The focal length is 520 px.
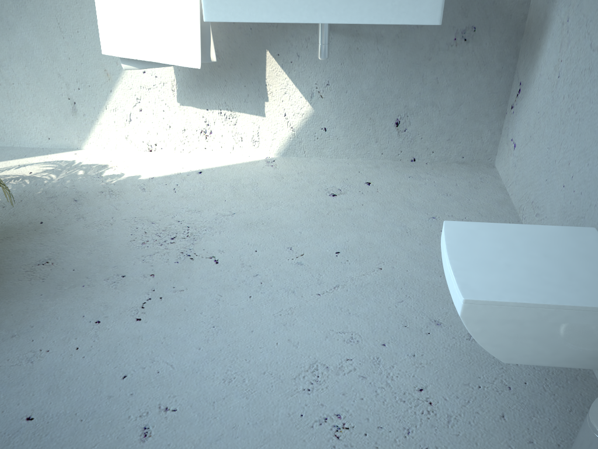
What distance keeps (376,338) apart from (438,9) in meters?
1.06

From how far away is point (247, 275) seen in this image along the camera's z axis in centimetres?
171

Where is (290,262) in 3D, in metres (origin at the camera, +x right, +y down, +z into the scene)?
(-0.03, 0.13, 1.77)

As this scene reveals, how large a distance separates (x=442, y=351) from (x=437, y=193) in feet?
2.90

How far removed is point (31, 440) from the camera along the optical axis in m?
1.21

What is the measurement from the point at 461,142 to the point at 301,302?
119 centimetres

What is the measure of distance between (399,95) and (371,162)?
329 millimetres

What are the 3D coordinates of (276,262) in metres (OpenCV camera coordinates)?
(-0.08, 0.13, 1.77)

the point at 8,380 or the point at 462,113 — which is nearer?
the point at 8,380

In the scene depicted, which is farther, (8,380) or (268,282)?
(268,282)

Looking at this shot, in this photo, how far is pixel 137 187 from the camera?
221 cm

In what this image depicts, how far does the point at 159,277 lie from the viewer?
1706 mm

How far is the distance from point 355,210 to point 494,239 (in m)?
0.90

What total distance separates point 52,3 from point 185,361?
5.49 feet

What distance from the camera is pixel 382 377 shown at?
135 cm

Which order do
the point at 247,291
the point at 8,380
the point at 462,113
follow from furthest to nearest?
the point at 462,113 → the point at 247,291 → the point at 8,380

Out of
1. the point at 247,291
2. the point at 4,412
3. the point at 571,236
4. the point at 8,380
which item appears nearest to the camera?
the point at 571,236

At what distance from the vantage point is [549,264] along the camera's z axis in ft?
3.61

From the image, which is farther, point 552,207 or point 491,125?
point 491,125

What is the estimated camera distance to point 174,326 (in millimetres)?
1516

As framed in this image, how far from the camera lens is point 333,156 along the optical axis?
2.43 m

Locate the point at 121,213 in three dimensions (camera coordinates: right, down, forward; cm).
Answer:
(-70, -4, 204)

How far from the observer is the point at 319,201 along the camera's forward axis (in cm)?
210
